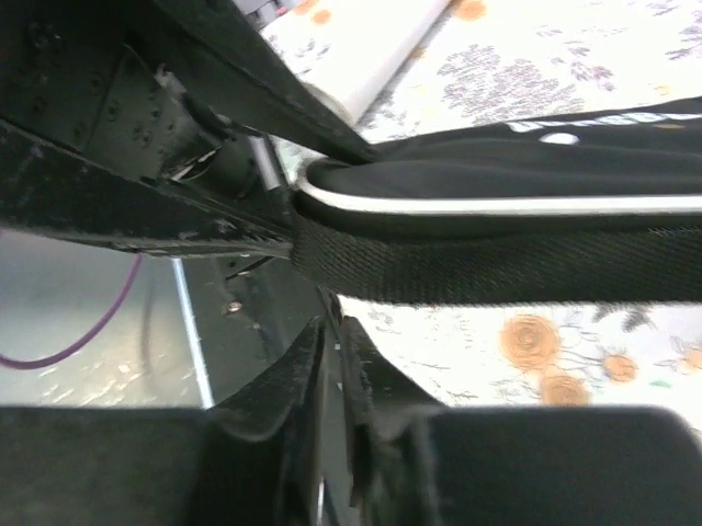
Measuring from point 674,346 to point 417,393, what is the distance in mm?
291

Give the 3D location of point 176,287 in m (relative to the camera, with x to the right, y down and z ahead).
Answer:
(-0.170, 0.024, 0.455)

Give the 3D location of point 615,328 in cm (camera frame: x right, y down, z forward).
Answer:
(17.5, 4.3, 31.7)

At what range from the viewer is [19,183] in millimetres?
95

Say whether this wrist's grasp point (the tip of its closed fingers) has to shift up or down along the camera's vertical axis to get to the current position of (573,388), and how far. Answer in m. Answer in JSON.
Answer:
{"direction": "down", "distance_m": 0.062}

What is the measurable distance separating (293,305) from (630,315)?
0.819 ft

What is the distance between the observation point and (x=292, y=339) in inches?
15.46

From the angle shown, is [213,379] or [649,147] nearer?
[649,147]

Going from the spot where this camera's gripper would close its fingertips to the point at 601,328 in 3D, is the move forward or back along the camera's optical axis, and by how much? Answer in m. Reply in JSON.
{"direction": "forward", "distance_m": 0.171}

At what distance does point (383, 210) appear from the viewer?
0.124 m

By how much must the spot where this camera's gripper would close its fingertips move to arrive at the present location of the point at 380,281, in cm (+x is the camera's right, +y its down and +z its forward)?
(1.3, -1.5, -2.7)

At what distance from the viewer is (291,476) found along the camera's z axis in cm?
4.9

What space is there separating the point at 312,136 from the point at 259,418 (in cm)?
11.1

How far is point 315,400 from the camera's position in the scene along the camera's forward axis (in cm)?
8.1

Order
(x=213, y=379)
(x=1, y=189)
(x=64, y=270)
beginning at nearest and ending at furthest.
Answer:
(x=1, y=189) → (x=213, y=379) → (x=64, y=270)

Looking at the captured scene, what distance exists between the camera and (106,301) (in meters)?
0.480

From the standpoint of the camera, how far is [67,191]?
0.106 metres

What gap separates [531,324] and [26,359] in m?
0.499

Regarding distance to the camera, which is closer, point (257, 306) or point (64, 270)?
point (257, 306)

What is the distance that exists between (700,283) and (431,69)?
1.274 feet

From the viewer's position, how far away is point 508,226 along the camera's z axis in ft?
0.386

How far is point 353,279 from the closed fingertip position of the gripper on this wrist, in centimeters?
2.9

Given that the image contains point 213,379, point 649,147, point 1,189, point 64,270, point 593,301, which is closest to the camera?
point 1,189

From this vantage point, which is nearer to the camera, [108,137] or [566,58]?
[108,137]

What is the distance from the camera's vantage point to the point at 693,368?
294 mm

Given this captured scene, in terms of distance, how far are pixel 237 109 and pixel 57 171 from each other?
6.7 centimetres

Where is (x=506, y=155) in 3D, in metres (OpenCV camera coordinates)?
(0.051, -0.036, 0.160)
